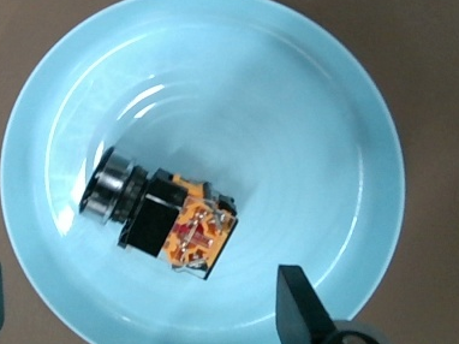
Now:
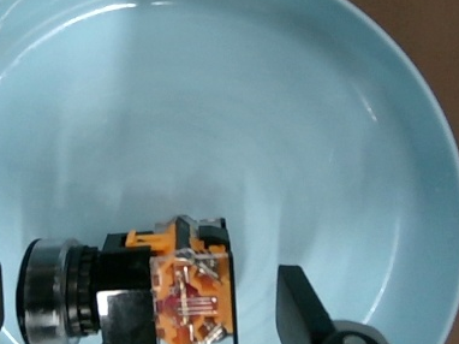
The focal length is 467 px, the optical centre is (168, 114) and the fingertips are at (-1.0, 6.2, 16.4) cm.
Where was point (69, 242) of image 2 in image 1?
[135, 160]
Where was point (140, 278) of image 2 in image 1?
[175, 205]
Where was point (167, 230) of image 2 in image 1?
[198, 185]
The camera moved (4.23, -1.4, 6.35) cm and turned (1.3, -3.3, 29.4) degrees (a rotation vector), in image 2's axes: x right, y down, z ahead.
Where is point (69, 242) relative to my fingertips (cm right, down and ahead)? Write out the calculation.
Match in image 1: (135, 160)
Lens distortion: small
Corrected for the turn = (135, 160) rotated by (-1.3, 3.3, -29.4) degrees = (190, 174)
Shift in x = 190 - 69 = 121 px
Pixels from centre = 190 - 168 = 22 px
Depth = (focal length · move right - pixels from centre · move ahead) / shift = (467 · 4.23 - 22 · 6.35) / 121 = (1975.41 - 139.7) / 121 = 1835.71 / 121 = 15.2 cm
Right of the camera = (x - centre x) · depth / focal length = (69 - 168) · 15.2 / 467 = -3.2 cm
Down from the camera = (y - centre y) · depth / focal length = (242 - 114) · 15.2 / 467 = 4.2 cm
From the fingertips = (right, down, depth) - fingertips = (-3.2, 4.2, 15.2) - (-1.0, 6.2, 16.4) = (-2.2, -2.0, -1.2) cm
Is that point where the fingertips would close? no
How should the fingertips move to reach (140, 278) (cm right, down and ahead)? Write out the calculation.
Match in image 1: (175, 205)
Lens distortion: small
Corrected for the turn = (175, 205) rotated by (-1.3, 3.3, -29.4) degrees = (248, 194)
Shift in x = 248 - 140 = 108 px
Pixels from centre = 248 - 168 = 80 px
Depth = (focal length · move right - pixels from centre · move ahead) / shift = (467 · 4.23 - 80 · 6.35) / 108 = (1975.41 - 508) / 108 = 1467.41 / 108 = 13.6 cm
Right of the camera = (x - centre x) · depth / focal length = (140 - 168) · 13.6 / 467 = -0.8 cm
Down from the camera = (y - centre y) · depth / focal length = (278 - 114) · 13.6 / 467 = 4.8 cm
From the fingertips = (right, down, depth) - fingertips = (-0.8, 4.8, 13.6) - (-1.0, 6.2, 16.4) = (0.2, -1.4, -2.8) cm
Is that point where the fingertips would close? maybe
